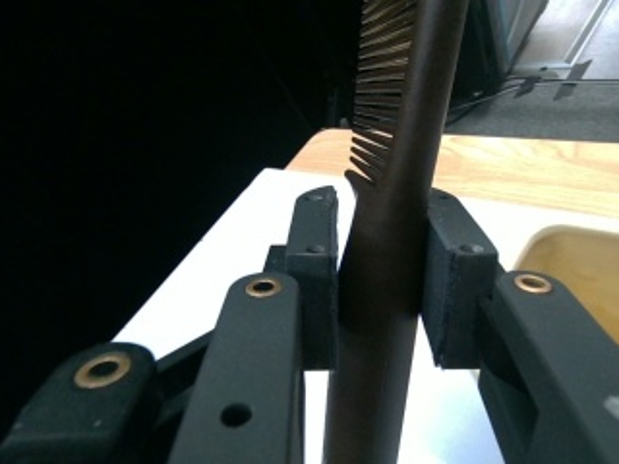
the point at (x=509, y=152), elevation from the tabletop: 0.000 m.
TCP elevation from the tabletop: 0.178 m.
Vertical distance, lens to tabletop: 0.258 m.
